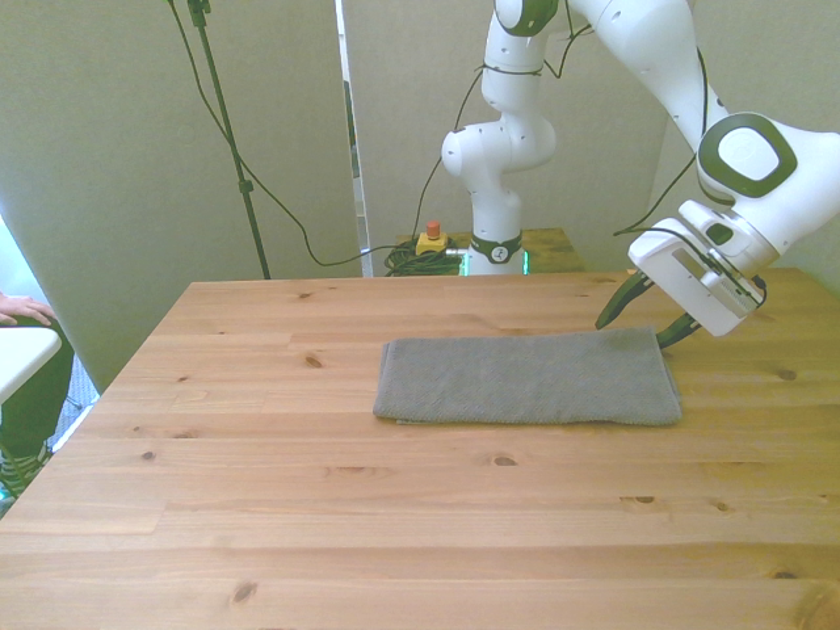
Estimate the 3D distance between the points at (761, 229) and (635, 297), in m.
0.16
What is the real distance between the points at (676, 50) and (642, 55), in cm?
4.6
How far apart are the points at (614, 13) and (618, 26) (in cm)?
1.8
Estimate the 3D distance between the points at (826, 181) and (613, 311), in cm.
27.4
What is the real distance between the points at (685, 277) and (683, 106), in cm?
26.8
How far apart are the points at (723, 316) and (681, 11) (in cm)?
40.5
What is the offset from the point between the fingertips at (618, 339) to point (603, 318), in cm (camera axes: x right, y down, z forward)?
-3.2, -3.1, -2.5
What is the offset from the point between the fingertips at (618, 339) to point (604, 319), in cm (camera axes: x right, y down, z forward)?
-3.1, -2.9, -2.9
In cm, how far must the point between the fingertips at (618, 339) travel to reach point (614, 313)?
5.7
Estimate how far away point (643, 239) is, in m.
0.66
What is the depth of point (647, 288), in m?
0.69
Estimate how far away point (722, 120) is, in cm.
63.5
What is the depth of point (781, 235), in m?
0.61
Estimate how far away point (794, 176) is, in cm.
59.9
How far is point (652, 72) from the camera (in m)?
0.72
